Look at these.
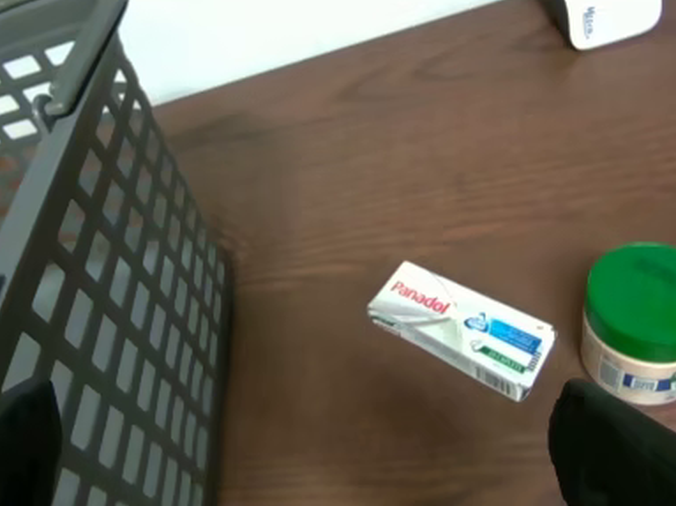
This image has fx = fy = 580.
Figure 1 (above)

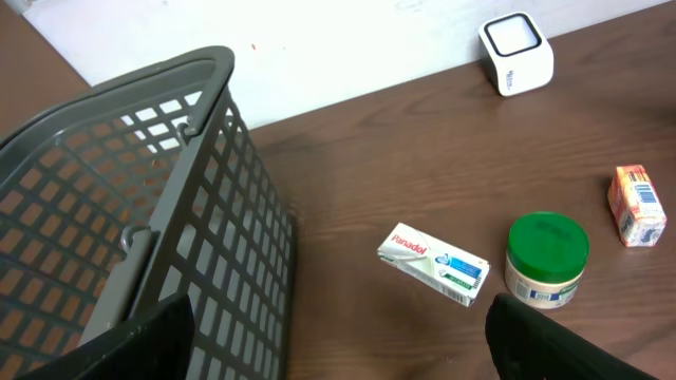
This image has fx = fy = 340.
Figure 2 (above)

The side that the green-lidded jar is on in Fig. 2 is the right.
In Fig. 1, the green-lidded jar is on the right.
